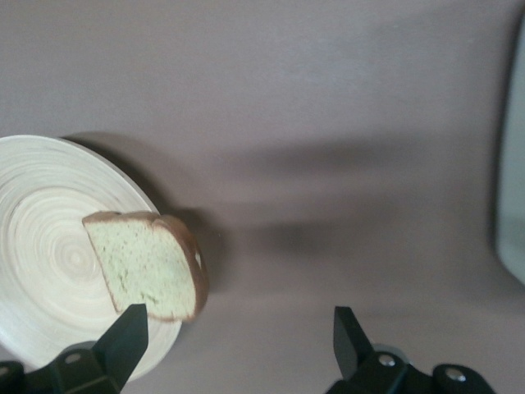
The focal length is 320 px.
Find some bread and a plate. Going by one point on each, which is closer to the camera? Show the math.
Bread: pixel (148, 254), depth ~ 30.2 cm
Plate: pixel (55, 182), depth ~ 34.5 cm
Comparison: 30.2 < 34.5
Closer to the camera: bread
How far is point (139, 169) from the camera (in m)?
0.342
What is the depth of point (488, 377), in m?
0.328
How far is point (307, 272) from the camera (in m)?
0.335
